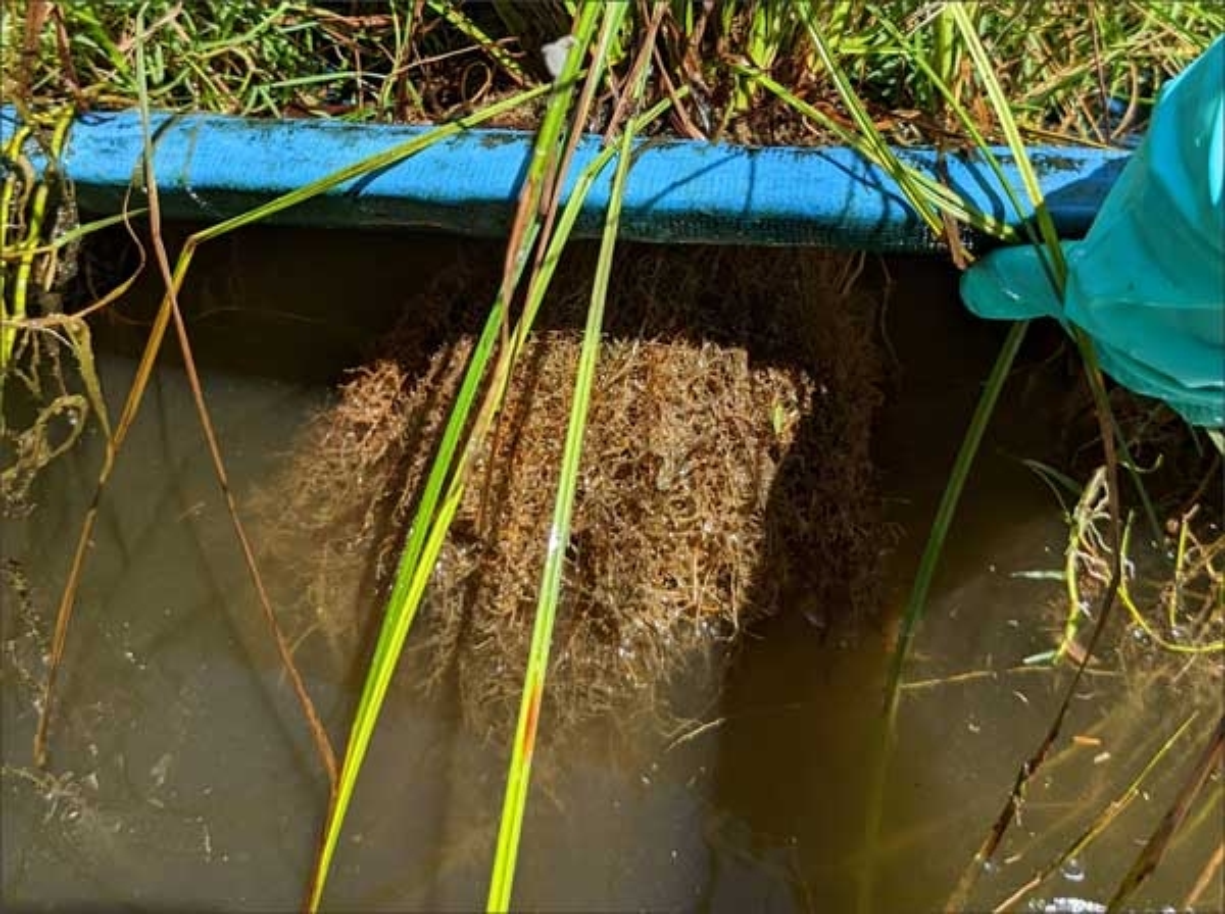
For the log: distance between the teal rubber glove near (1146, 260) and the green grass growing over pipe near (560, 519)? (Unit: cm)
22.7 cm
